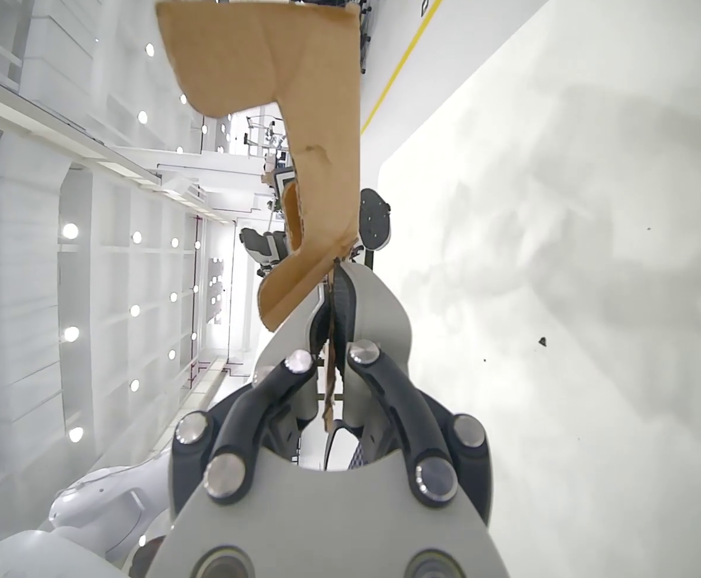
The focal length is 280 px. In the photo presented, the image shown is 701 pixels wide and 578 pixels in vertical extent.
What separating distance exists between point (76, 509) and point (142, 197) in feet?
19.527

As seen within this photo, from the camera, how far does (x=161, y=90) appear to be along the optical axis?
4778 mm

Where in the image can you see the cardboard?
(315, 143)

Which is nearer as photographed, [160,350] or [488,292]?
[488,292]

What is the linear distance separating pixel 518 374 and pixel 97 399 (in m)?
5.548

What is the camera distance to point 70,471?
11.013 feet

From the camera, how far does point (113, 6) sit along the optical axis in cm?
333.4

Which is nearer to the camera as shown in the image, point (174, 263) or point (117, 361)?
point (117, 361)

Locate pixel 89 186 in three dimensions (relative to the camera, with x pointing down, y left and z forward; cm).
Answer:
(-148.8, 381.5, 371.9)

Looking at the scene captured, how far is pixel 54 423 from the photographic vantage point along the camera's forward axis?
324.2cm

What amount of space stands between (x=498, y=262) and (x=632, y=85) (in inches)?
6.91

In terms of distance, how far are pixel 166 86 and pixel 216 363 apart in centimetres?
587.7

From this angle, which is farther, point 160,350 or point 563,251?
point 160,350

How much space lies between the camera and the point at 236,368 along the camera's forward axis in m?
6.405

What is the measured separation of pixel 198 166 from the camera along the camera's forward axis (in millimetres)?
4663

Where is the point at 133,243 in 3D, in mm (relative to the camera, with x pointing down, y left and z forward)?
(-803, 3816, 4660)

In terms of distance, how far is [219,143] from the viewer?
6081 millimetres

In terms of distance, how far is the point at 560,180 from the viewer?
8.98 inches
